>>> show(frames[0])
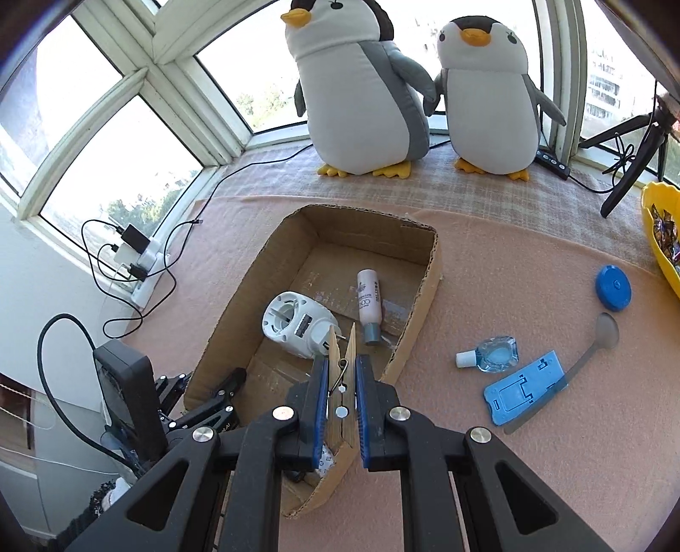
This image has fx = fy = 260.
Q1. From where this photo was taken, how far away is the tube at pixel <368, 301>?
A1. Around 235 mm.

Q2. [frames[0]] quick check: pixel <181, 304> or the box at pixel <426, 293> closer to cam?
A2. The box at pixel <426, 293>.

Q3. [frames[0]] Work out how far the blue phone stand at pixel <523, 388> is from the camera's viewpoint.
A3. Around 171 mm.

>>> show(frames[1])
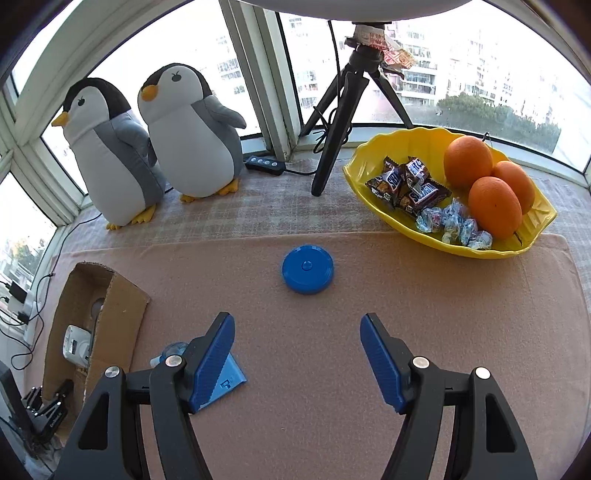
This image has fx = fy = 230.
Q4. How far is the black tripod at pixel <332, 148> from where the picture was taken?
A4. Around 240 mm.

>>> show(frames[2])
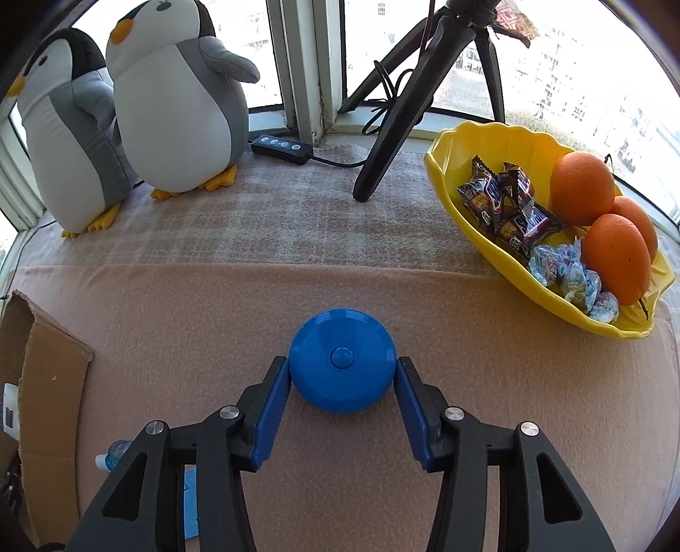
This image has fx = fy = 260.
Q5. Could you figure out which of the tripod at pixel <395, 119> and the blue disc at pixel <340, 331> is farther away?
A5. The tripod.

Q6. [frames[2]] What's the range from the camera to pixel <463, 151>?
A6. Around 169 mm.

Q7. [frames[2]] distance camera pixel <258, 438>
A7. Around 67 mm.

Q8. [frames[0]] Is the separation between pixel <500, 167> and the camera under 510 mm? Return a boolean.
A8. True

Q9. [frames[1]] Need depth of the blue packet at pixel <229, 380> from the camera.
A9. Around 176 mm.

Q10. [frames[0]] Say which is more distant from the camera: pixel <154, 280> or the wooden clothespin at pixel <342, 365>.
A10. Pixel <154, 280>.

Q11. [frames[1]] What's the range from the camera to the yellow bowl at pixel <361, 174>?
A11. Around 243 mm.

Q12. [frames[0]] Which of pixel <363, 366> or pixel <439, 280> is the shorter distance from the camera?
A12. Pixel <363, 366>.

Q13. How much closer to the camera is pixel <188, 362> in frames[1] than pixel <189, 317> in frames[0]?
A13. 296 mm.

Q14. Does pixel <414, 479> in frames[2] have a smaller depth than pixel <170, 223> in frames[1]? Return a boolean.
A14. True

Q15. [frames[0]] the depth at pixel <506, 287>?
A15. Around 219 mm.

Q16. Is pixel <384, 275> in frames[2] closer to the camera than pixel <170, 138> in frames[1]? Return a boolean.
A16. True

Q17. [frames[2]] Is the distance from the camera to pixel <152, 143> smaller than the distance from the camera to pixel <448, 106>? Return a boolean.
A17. True

